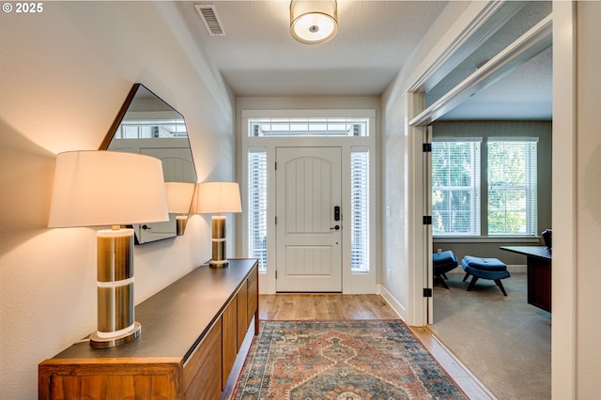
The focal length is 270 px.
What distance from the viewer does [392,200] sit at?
3.29m

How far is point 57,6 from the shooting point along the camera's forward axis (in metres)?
1.04

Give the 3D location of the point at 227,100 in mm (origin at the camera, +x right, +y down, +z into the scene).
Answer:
(-900, -1236, 3373)

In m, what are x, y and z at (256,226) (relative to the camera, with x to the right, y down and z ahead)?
(-0.61, 0.37, 3.79)

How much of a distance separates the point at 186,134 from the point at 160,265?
981 mm

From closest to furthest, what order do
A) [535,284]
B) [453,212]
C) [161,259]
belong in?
[161,259]
[535,284]
[453,212]

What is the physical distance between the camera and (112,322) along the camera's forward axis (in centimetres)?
102

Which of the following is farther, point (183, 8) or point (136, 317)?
point (183, 8)

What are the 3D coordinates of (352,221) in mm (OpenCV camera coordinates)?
(718, 291, 3758)

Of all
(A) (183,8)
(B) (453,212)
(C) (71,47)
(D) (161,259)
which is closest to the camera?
(C) (71,47)

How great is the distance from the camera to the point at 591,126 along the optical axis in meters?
1.05

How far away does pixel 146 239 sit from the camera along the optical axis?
1.54 metres

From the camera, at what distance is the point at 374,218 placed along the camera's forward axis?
3.74 metres

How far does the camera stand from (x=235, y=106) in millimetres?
3764

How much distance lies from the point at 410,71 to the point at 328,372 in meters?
2.80

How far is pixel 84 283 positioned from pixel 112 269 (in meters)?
0.27

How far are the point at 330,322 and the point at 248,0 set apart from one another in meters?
2.95

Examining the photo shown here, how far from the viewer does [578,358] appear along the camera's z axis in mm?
1092

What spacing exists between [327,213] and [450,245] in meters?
2.72

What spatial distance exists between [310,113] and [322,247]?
1.85 m

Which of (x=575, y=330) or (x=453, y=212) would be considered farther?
(x=453, y=212)

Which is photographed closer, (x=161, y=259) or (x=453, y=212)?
(x=161, y=259)

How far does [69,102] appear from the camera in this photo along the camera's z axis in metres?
1.08
